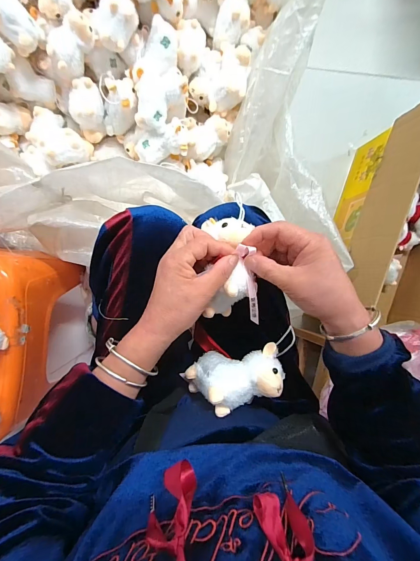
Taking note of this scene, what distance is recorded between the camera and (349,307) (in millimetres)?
300

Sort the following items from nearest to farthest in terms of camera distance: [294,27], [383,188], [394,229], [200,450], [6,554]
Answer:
[6,554] < [200,450] < [294,27] < [394,229] < [383,188]

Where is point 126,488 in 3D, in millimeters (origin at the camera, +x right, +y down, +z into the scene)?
(-80, 199, 259)

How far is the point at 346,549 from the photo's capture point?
0.671 ft

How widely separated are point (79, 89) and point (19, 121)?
0.155 meters

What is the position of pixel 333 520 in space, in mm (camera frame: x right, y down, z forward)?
(101, 199, 228)

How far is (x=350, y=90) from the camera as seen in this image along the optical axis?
89.8cm

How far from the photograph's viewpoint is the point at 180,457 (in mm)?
295

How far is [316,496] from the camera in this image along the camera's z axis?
0.827 ft

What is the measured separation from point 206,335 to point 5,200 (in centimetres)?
38.4

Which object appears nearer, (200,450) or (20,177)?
(200,450)

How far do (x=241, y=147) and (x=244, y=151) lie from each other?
12 millimetres

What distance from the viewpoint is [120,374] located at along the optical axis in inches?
11.85

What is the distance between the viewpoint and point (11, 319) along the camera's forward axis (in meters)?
0.450

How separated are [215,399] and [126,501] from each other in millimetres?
147

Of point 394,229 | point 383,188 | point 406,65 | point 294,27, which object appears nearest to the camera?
point 294,27

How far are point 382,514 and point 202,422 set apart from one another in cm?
20.4

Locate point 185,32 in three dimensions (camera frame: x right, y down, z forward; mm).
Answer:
(-53, -500, 642)

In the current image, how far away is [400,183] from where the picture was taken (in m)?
0.664

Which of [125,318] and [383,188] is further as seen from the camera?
[383,188]

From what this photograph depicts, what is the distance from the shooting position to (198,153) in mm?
688

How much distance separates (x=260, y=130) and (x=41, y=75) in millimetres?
493
